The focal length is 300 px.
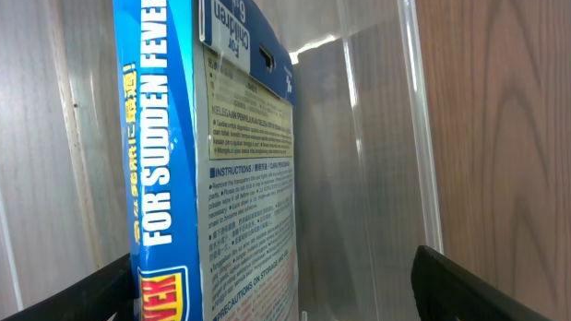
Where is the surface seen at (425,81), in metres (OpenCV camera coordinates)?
(0.106, -0.060, 0.225)

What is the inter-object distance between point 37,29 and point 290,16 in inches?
5.25

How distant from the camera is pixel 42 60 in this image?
0.473 feet

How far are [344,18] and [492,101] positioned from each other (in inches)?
5.91

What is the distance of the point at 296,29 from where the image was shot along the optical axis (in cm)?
18.9

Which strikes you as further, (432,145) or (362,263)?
(432,145)

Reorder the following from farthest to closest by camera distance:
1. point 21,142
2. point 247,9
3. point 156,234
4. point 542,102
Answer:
point 542,102 → point 21,142 → point 247,9 → point 156,234

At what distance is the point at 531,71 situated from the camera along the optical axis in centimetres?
26.5

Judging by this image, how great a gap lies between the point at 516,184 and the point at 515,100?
0.242 ft

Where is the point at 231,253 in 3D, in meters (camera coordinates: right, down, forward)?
(-0.016, 0.028, 0.090)

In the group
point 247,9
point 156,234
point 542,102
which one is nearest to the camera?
point 156,234

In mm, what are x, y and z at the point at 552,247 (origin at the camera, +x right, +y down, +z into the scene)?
(250, 82, 278)

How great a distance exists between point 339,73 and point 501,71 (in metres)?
0.159

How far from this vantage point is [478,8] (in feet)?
0.796

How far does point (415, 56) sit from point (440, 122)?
0.054 metres

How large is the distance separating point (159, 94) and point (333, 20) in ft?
0.528

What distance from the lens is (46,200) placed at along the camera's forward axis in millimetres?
146

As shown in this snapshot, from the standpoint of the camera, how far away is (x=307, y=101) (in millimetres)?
192

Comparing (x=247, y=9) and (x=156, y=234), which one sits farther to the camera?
(x=247, y=9)

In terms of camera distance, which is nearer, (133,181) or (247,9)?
(133,181)

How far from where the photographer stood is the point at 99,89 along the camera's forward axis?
15.2 centimetres

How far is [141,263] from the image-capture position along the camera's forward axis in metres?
0.069

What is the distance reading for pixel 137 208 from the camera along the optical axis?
70 millimetres
